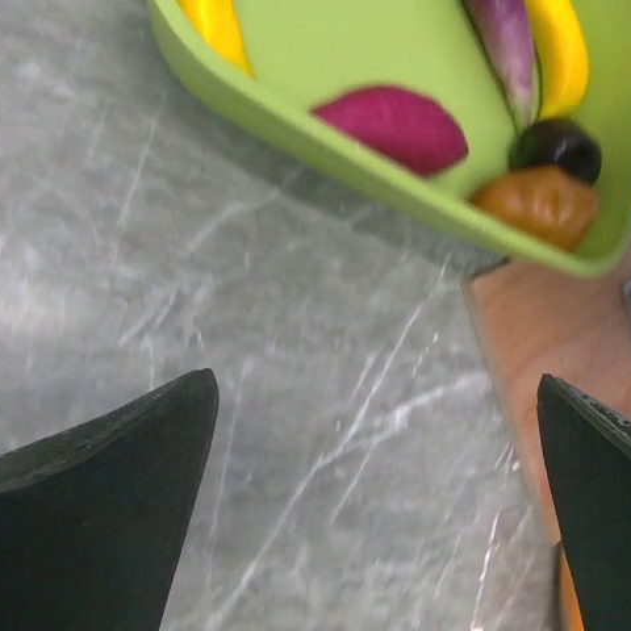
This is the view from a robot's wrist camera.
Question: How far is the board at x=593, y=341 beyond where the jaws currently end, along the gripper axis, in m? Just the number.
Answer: 0.213

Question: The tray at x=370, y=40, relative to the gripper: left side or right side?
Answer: left

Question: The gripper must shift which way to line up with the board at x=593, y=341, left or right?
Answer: right

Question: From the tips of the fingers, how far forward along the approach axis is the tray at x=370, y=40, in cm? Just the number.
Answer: 30.0

